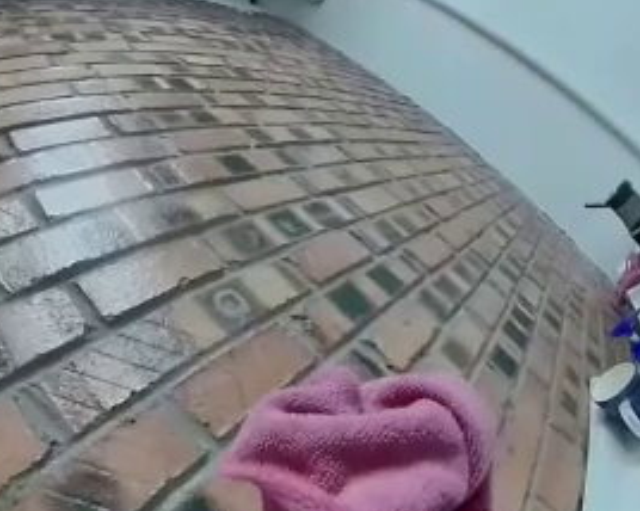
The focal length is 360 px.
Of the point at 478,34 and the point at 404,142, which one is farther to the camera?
the point at 478,34

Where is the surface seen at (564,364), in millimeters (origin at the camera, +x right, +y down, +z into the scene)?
(403, 164, 487)

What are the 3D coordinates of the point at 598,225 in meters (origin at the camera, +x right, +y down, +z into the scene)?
(0.964, -0.157, 1.068)

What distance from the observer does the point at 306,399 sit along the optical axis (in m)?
0.10

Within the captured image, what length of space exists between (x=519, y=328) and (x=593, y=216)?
0.91 metres

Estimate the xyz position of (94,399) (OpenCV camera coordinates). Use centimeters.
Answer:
(-14.6, 8.2, 20.3)

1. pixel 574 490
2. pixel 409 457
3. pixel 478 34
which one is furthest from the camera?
pixel 478 34

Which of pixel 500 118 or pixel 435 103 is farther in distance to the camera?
pixel 435 103

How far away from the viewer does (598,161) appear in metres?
1.03

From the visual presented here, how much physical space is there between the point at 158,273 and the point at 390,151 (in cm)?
61.4

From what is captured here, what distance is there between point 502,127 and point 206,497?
1394mm

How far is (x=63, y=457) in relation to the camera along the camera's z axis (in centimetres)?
17.0

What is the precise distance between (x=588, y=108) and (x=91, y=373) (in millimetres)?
1426

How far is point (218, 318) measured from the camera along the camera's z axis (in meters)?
0.29

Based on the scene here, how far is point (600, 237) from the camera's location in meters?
1.07

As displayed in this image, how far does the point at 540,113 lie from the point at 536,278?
29.99 inches

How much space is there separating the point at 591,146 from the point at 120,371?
1394 mm

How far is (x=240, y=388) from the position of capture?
25.0 cm

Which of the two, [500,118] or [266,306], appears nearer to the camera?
[266,306]

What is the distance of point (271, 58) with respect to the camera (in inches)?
37.17

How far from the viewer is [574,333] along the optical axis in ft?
1.94

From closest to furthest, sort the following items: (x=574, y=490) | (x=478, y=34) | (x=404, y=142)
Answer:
(x=574, y=490) → (x=404, y=142) → (x=478, y=34)

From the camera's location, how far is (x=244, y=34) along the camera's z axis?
3.392ft
